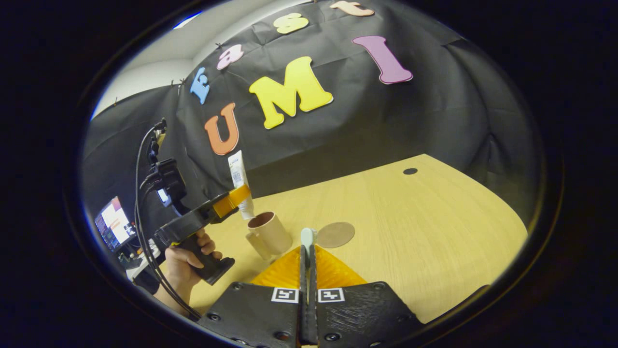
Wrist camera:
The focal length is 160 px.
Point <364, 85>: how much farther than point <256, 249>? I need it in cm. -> 19.8
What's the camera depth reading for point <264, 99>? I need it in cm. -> 63.3
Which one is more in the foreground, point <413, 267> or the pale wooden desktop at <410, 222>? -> point <413, 267>
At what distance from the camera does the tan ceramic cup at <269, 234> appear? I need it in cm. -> 28.7
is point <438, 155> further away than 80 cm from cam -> No
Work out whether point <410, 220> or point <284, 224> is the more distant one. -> point <284, 224>
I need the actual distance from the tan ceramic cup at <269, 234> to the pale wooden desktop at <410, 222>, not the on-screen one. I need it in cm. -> 28.7
